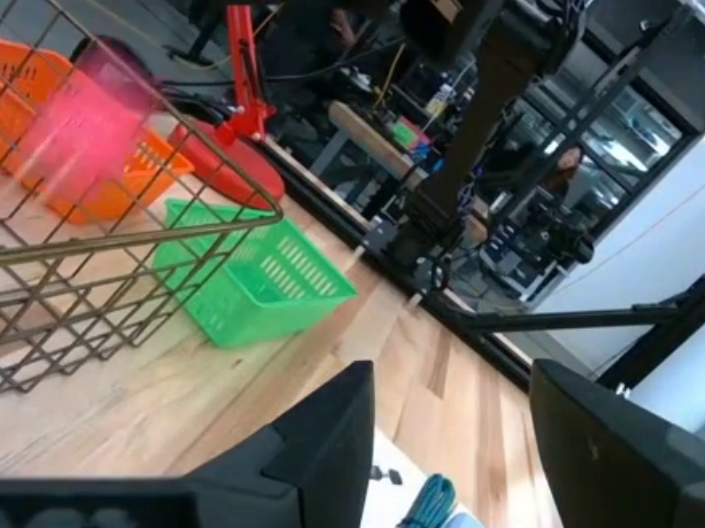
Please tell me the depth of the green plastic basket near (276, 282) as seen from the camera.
50 centimeters

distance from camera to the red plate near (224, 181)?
59 centimeters

